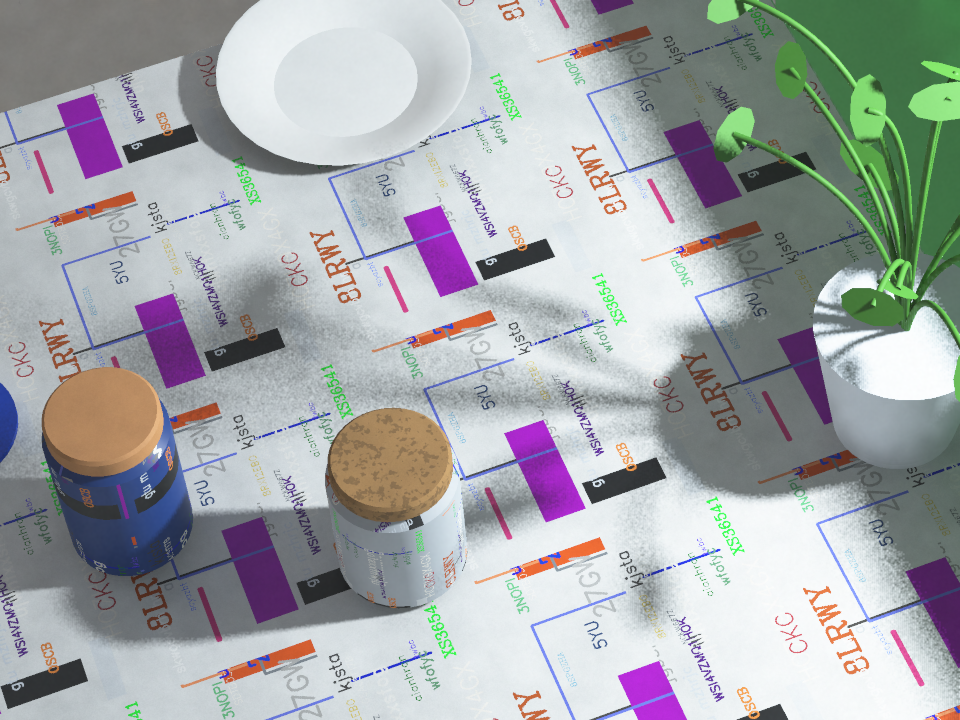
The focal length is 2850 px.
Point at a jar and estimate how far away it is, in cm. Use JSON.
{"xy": [396, 508], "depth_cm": 167.4}
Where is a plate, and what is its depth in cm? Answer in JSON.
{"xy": [342, 76], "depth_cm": 201.5}
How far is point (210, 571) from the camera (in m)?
1.788
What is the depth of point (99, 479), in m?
1.698
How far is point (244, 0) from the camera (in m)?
2.993
